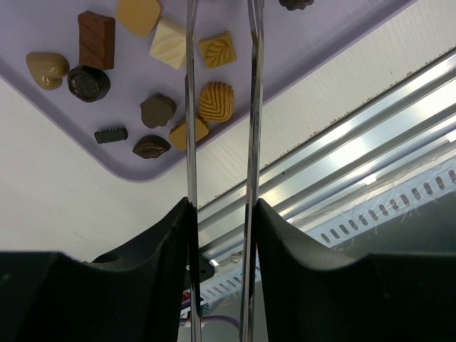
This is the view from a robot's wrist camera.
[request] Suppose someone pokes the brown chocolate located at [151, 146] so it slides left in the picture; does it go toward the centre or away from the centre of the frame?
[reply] Away from the centre.
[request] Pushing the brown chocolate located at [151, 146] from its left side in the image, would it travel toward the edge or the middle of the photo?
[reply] The middle.
